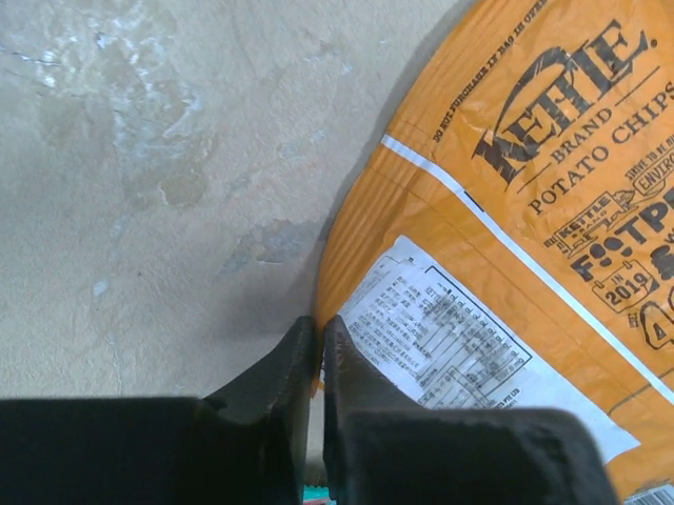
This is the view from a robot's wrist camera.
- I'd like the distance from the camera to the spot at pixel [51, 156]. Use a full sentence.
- Along the camera's viewing axis, the spot at pixel [51, 156] is 114 mm out.
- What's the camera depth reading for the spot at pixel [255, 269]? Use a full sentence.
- The depth of the spot at pixel [255, 269] is 139 mm.
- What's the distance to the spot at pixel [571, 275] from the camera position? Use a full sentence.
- The camera depth at the spot at pixel [571, 275] is 144 mm.
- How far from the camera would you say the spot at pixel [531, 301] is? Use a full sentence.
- The spot at pixel [531, 301] has a depth from the camera of 147 mm.
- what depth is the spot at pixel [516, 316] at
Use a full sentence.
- The estimated depth of the spot at pixel [516, 316] from the camera is 149 mm.
